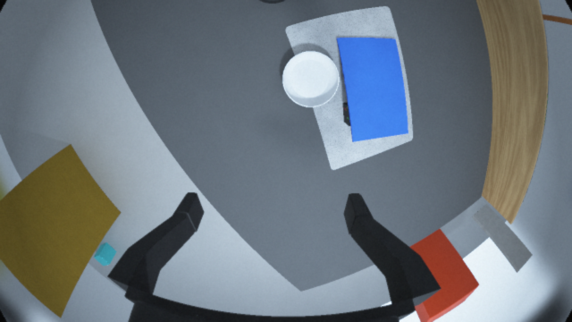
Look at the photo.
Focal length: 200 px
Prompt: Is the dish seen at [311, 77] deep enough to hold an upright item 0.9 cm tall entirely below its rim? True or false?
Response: True

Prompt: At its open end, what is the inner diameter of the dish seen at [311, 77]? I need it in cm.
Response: 10.5 cm

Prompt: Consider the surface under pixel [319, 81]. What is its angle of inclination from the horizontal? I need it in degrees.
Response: 0°

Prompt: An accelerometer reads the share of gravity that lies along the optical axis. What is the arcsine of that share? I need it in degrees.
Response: 62°

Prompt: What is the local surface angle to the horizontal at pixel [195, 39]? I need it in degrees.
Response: 0°

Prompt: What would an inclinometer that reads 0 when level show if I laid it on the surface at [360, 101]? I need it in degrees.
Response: 14°

